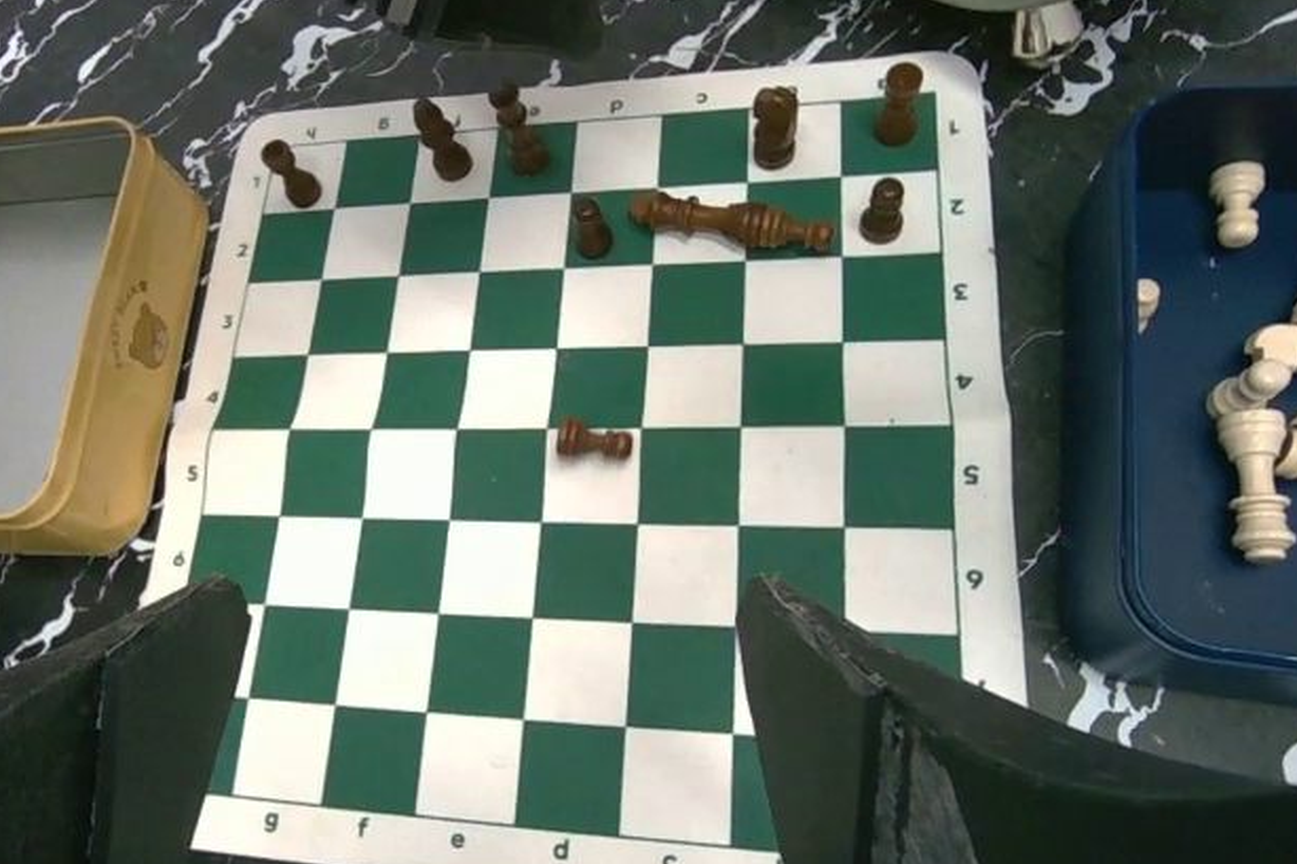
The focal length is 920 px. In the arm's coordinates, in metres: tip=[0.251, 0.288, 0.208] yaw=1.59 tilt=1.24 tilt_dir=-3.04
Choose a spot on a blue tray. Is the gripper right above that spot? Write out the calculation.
Blue tray: pixel (1293, 630)
Spot straight below the gripper: (640, 724)
Offset right in the picture ≈ 0.206 m
Offset up in the picture ≈ 0.019 m
Picture right, in the arm's axes = (cos(yaw), sin(yaw)) = (cos(1.59), sin(1.59)) = (-0.019, 1.000)
Picture up, in the arm's axes = (-sin(yaw), cos(yaw)) = (-1.000, -0.019)
Move = offset right × picture right + offset up × picture up = 0.206 × (-0.019, 1.000) + 0.019 × (-1.000, -0.019) = (-0.023, 0.206) m
Goal = tip + move = (0.251, 0.288) + (-0.023, 0.206) = (0.228, 0.494) m
Distance to move = √((-0.023)² + 0.206²) = 0.207 m
Lined up (within 0.02 m)? 0.207 ≥ 0.02, so no
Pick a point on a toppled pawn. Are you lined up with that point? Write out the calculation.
Toppled pawn: pixel (279, 159)
Spot straight below the gripper: (640, 724)
Offset right in the picture ≈ -0.138 m
Offset up in the picture ≈ 0.241 m
Picture right, in the arm's axes = (cos(yaw), sin(yaw)) = (cos(1.59), sin(1.59)) = (-0.019, 1.000)
Picture up, in the arm's axes = (-sin(yaw), cos(yaw)) = (-1.000, -0.019)
Move = offset right × picture right + offset up × picture up = -0.138 × (-0.019, 1.000) + 0.241 × (-1.000, -0.019) = (-0.238, -0.143) m
Goal = tip + move = (0.251, 0.288) + (-0.238, -0.143) = (0.013, 0.145) m
Distance to move = √((-0.238)² + (-0.143)²) = 0.278 m
Lined up (within 0.02 m)? 0.278 ≥ 0.02, so no
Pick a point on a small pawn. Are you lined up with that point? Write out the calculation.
Small pawn: pixel (1238, 180)
Spot straight below the gripper: (640, 724)
Offset right in the picture ≈ 0.221 m
Offset up in the picture ≈ 0.172 m
Picture right, in the arm's axes = (cos(yaw), sin(yaw)) = (cos(1.59), sin(1.59)) = (-0.019, 1.000)
Picture up, in the arm's axes = (-sin(yaw), cos(yaw)) = (-1.000, -0.019)
Move = offset right × picture right + offset up × picture up = 0.221 × (-0.019, 1.000) + 0.172 × (-1.000, -0.019) = (-0.176, 0.218) m
Goal = tip + move = (0.251, 0.288) + (-0.176, 0.218) = (0.075, 0.506) m
Distance to move = √((-0.176)² + 0.218²) = 0.280 m
Lined up (within 0.02 m)? 0.280 ≥ 0.02, so no
